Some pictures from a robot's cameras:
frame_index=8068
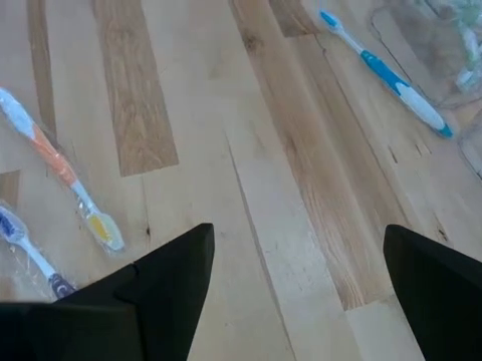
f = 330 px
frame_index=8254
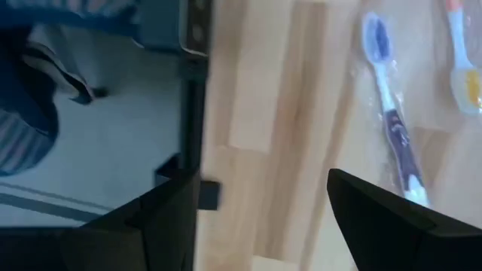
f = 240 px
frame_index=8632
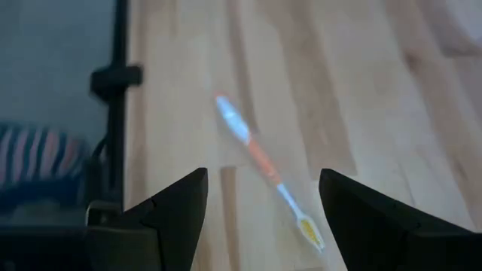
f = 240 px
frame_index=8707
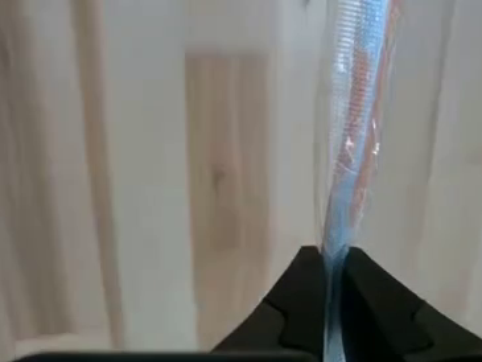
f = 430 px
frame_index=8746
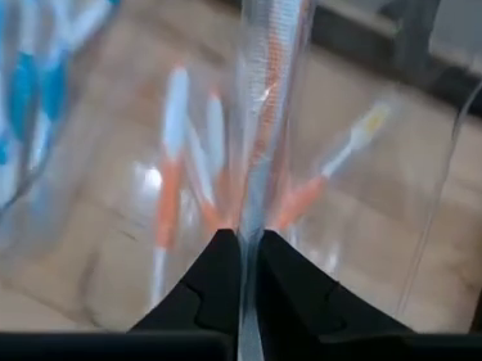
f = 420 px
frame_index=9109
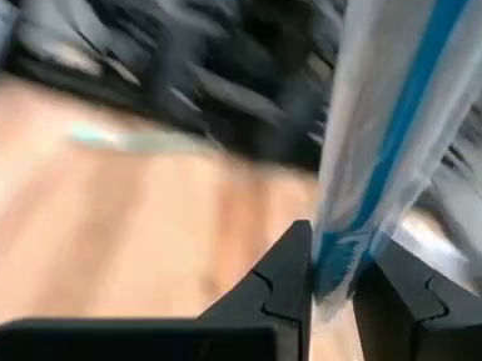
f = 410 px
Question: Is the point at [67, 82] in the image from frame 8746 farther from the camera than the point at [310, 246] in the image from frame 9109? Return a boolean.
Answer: True

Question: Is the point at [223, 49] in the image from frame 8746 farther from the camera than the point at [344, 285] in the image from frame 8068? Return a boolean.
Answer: True

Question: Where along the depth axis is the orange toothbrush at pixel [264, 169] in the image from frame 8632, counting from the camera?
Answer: 24.1 centimeters

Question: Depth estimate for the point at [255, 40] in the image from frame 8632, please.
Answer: 29.4 centimeters

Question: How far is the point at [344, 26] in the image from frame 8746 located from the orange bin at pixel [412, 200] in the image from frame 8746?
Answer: 12.9 centimeters

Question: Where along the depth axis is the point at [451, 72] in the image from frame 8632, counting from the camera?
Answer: 26.7 centimeters

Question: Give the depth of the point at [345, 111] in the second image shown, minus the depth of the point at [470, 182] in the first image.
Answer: -9.5 centimeters

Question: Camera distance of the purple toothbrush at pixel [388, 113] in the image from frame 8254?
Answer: 16.9 centimeters

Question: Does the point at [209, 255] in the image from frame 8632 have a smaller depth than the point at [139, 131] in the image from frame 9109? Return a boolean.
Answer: True

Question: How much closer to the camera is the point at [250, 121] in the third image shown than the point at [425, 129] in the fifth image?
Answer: 4.2 centimeters

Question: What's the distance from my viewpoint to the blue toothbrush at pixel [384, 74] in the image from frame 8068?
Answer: 30.8 centimeters

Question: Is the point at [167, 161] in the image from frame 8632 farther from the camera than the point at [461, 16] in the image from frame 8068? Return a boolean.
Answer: False

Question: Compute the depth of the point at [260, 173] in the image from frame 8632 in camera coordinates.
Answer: 24.0 centimeters

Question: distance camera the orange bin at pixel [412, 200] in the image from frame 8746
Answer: 28.9 centimeters

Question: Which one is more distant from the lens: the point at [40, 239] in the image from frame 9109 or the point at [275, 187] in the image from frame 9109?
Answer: The point at [275, 187] in the image from frame 9109

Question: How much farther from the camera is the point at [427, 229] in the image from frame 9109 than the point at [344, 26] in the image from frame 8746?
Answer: 36.0 centimeters

